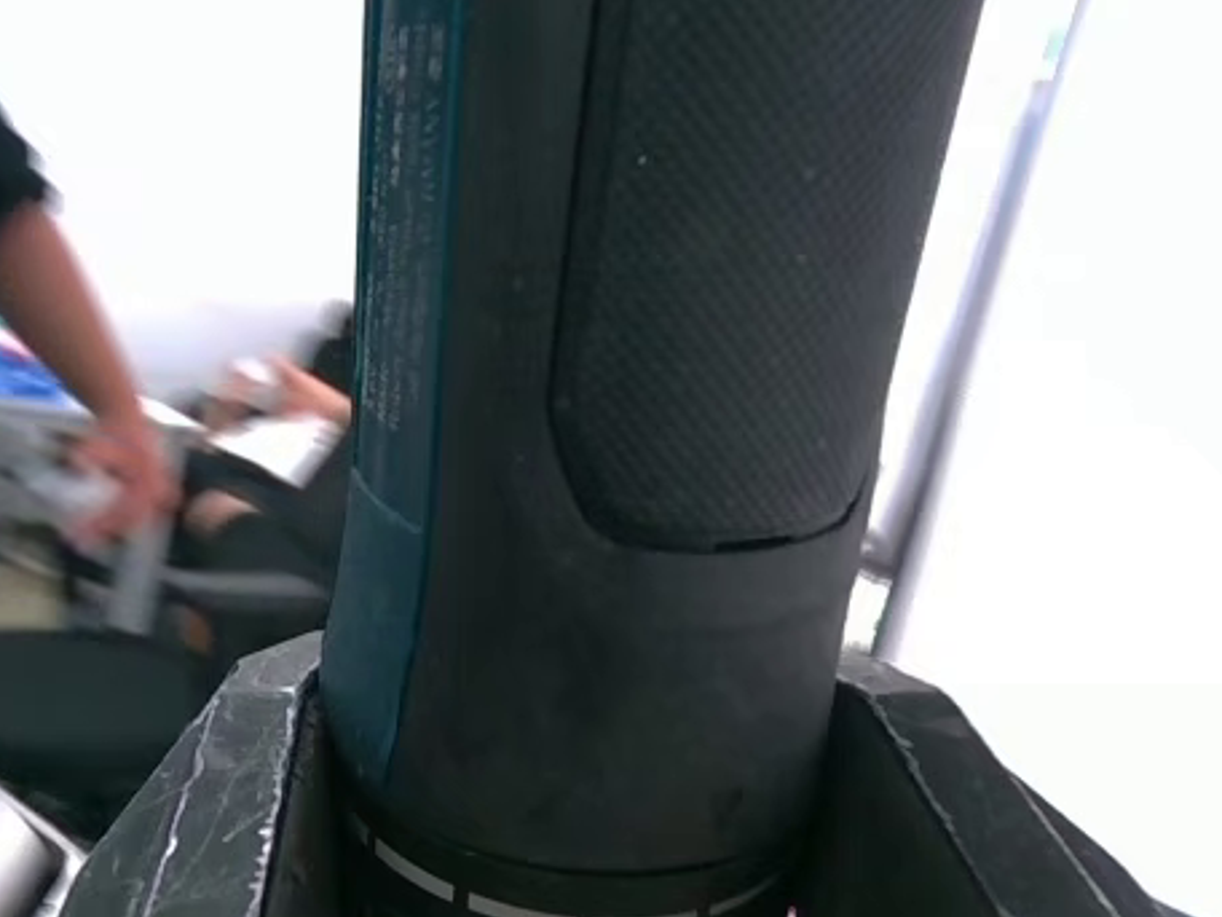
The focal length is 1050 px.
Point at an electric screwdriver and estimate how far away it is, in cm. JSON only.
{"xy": [655, 132], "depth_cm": 5.5}
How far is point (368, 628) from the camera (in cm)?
7.3
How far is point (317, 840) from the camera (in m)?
0.07
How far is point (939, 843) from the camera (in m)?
0.06
